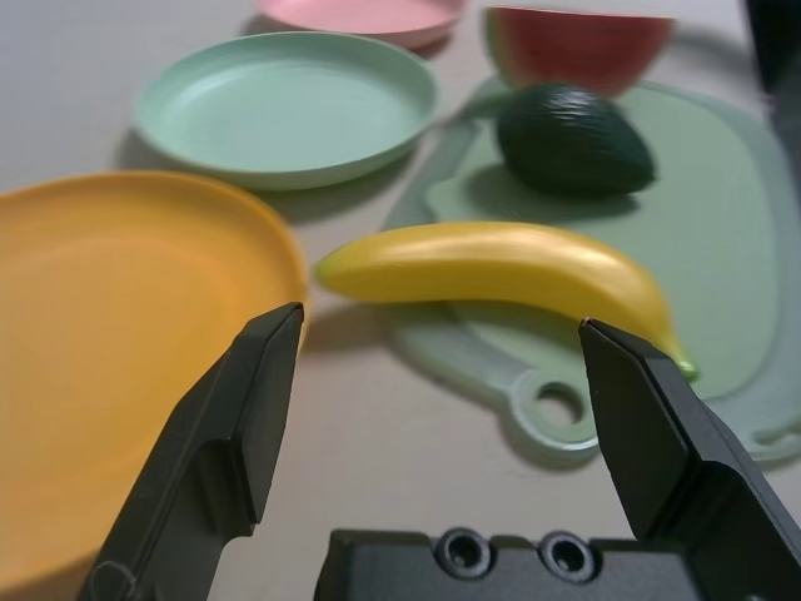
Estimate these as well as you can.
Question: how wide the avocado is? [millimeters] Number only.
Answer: 75

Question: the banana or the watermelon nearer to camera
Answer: banana

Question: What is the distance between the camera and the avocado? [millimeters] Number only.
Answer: 250

